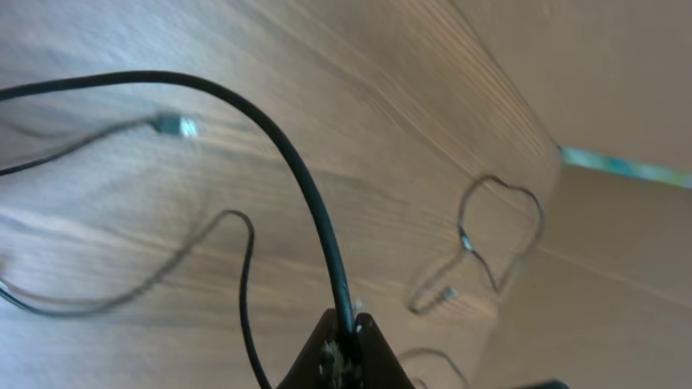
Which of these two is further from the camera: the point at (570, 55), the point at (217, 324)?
The point at (570, 55)
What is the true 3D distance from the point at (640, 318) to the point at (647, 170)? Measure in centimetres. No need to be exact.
Approx. 29cm
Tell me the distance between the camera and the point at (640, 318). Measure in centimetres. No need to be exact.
Approx. 70cm
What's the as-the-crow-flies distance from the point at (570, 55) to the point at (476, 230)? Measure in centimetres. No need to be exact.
Approx. 32cm
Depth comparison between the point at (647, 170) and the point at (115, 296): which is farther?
The point at (647, 170)
